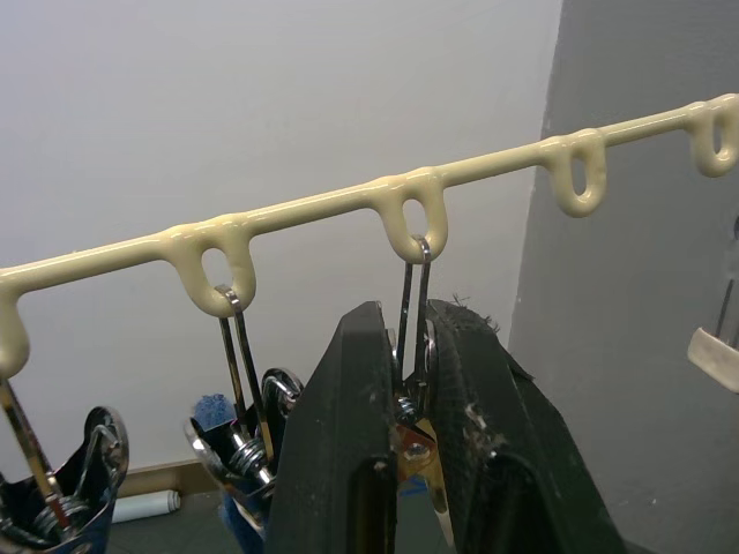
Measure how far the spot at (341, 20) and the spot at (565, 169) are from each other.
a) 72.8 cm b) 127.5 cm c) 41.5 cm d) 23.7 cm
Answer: a
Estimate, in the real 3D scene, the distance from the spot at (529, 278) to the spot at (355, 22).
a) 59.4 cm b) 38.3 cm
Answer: a
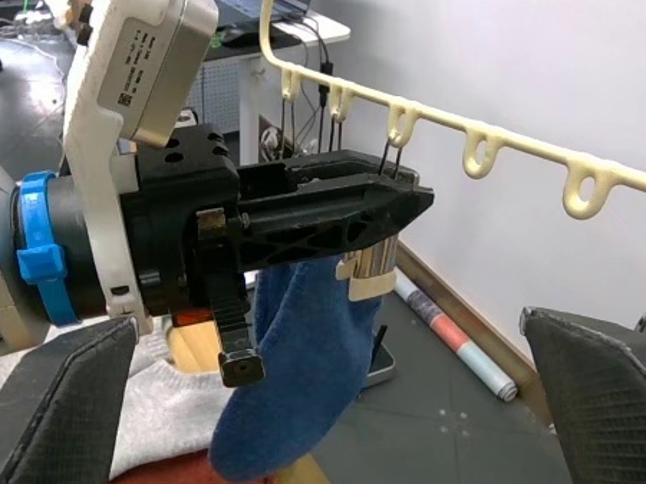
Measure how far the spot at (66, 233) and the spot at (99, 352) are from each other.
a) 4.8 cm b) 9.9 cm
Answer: b
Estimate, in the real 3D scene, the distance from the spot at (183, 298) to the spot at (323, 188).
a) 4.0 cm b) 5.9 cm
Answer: b
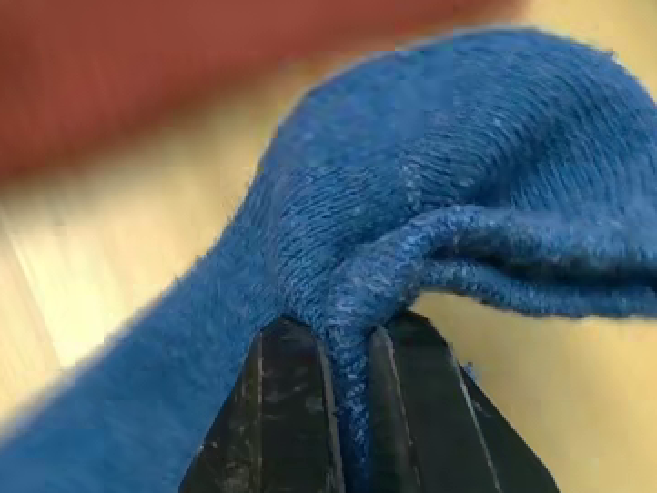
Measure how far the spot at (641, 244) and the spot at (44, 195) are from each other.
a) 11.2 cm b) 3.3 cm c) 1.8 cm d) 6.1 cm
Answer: a
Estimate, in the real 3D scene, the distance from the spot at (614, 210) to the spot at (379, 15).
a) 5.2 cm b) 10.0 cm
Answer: b
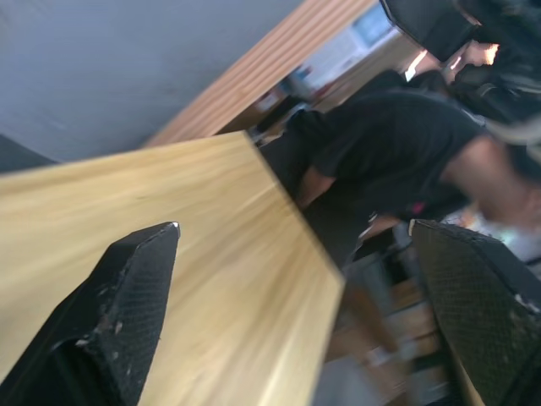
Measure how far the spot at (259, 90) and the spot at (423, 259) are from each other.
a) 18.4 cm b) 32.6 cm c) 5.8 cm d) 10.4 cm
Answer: b
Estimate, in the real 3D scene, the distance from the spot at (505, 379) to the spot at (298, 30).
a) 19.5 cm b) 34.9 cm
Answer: b
